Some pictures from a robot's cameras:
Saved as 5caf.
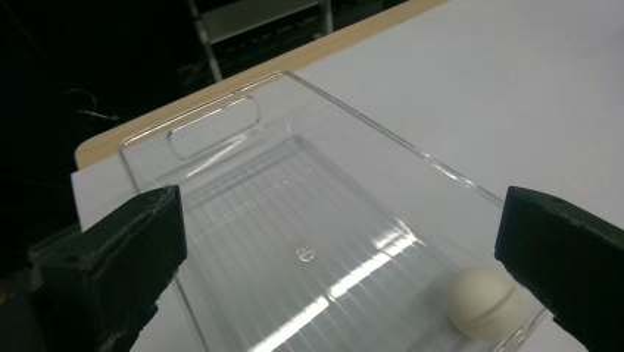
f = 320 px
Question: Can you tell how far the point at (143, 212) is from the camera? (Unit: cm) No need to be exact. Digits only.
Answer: 7

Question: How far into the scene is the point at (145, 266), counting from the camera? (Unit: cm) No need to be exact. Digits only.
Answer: 7

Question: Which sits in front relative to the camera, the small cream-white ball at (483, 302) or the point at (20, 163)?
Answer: small cream-white ball at (483, 302)

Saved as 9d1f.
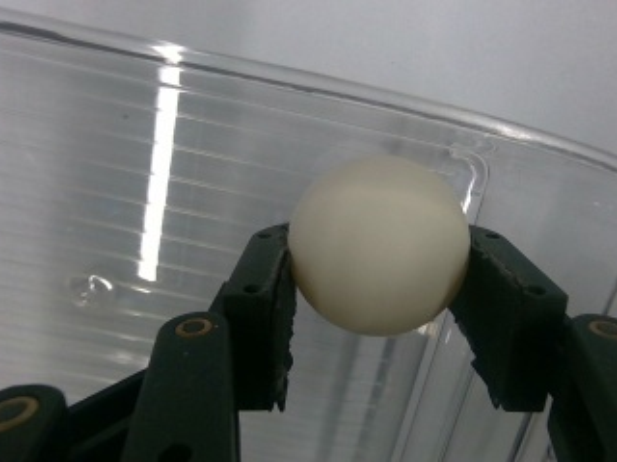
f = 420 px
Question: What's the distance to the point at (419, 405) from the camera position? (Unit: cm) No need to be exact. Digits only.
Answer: 16

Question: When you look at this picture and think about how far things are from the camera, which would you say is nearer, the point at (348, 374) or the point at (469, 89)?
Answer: point at (469, 89)

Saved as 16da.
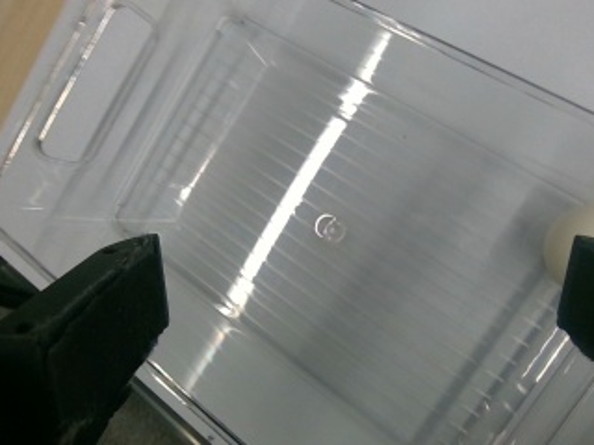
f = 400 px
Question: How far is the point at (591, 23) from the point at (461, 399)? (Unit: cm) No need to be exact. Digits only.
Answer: 19

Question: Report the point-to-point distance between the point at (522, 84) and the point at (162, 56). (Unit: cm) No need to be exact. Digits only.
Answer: 21

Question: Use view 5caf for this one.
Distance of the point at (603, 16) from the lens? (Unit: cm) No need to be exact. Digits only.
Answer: 45

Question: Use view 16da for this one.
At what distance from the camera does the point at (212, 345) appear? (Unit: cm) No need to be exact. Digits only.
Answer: 24

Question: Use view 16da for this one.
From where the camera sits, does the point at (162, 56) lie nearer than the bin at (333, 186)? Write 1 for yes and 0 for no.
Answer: 0

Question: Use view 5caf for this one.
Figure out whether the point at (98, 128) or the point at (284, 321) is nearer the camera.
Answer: point at (284, 321)

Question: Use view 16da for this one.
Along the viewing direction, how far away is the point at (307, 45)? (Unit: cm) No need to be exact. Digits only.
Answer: 22

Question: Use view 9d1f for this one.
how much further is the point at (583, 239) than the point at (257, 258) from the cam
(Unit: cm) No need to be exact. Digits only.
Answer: 5

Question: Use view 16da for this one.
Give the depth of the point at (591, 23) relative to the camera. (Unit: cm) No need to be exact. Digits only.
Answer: 18

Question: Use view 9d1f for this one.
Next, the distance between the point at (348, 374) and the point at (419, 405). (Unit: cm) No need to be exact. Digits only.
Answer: 3

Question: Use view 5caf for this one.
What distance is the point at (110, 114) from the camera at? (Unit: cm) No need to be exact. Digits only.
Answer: 143

